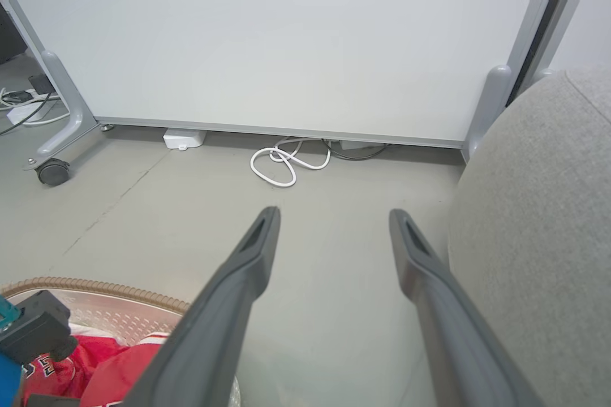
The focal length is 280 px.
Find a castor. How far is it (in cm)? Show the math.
Location: (51, 171)
Opposite edges: (47, 159), (60, 184)
Span in pixels = √((60 − 47)² + (184 − 159)²) = 28 px
Actual span ≈ 6.1 cm
Distance = focal length × actual span ÷ span in pixels = 280 × 6.1 ÷ 28 = 61.0 cm
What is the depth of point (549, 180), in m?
0.183
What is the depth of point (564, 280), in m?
0.148
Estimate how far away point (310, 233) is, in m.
0.529
